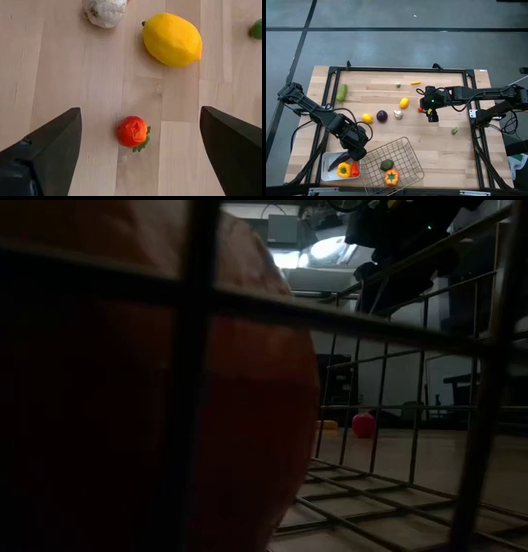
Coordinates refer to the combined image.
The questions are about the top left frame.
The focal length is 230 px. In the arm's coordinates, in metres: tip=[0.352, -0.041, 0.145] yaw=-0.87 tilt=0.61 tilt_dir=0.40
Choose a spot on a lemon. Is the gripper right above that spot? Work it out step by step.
Lemon: pixel (171, 39)
Spot straight below the gripper: (97, 127)
Gap right in the picture ≈ 0.067 m
Gap up in the picture ≈ 0.087 m
Picture right, in the arm's axes = (cos(yaw), sin(yaw)) = (cos(-0.87), sin(-0.87)) = (0.645, -0.764)
Picture up, in the arm's axes = (-sin(yaw), cos(yaw)) = (0.764, 0.645)
Move = gap right × picture right + gap up × picture up = 0.067 × (0.645, -0.764) + 0.087 × (0.764, 0.645) = (0.110, 0.005) m
Target = tip + move = (0.352, -0.041) + (0.110, 0.005) = (0.462, -0.036) m
Length of the move = √(0.110² + 0.005²) = 0.110 m
Lined up (within 0.02 m)? 0.110 ≥ 0.02, so no
